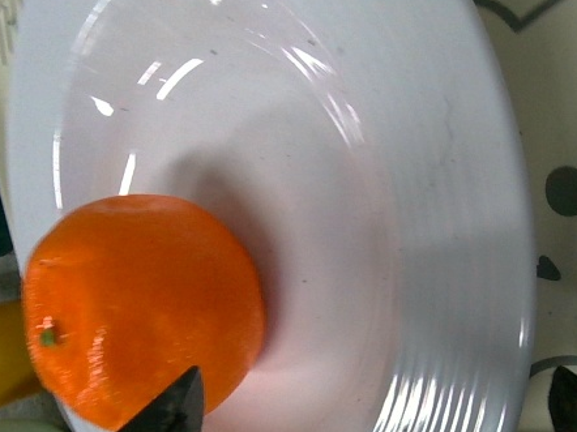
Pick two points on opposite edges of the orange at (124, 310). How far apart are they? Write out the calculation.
Physical size ≈ 6.9 cm
Opposite edges: (26, 330), (259, 284)
Apparent size = sqrt((259 - 26)^2 + (330 - 284)^2) = 237 px
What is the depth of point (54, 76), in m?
0.190
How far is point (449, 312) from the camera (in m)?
0.103
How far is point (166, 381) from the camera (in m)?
0.138
